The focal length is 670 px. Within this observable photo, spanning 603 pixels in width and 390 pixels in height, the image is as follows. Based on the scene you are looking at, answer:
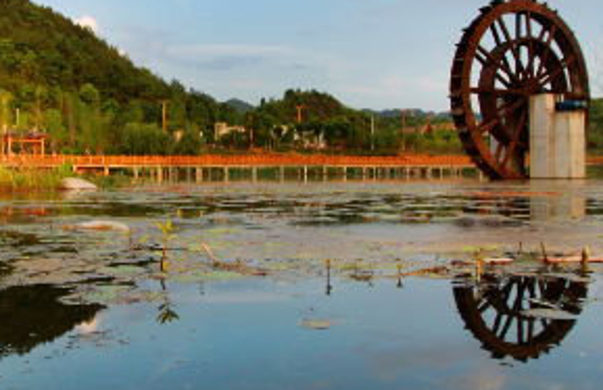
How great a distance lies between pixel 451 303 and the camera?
3.31 meters

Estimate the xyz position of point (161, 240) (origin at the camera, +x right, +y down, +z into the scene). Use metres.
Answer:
(-1.18, 0.37, 5.59)

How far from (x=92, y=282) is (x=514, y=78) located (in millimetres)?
21860

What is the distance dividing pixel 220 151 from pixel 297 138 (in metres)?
17.5

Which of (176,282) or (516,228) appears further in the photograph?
(516,228)

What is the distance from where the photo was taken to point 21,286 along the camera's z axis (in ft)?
11.7

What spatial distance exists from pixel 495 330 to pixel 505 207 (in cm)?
747

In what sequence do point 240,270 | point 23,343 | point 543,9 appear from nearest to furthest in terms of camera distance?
1. point 23,343
2. point 240,270
3. point 543,9

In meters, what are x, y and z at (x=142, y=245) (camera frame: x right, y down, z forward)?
(-1.27, 0.39, 5.31)

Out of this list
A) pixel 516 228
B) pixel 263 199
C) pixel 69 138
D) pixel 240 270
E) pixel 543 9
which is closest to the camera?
pixel 240 270

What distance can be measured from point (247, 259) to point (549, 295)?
77.5 inches

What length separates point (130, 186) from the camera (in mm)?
20515

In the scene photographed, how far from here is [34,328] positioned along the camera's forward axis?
2.74m

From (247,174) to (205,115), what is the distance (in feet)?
120

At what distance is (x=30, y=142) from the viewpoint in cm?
4228

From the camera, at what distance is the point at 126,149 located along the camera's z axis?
47.9m

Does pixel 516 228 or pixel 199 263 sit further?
pixel 516 228

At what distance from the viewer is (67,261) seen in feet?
14.2

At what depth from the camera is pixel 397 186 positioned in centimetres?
1945

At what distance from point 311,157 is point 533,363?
39691mm

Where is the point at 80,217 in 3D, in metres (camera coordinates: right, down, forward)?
(-2.66, 0.27, 7.91)

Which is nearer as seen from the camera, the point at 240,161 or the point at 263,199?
the point at 263,199

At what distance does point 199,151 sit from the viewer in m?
48.3
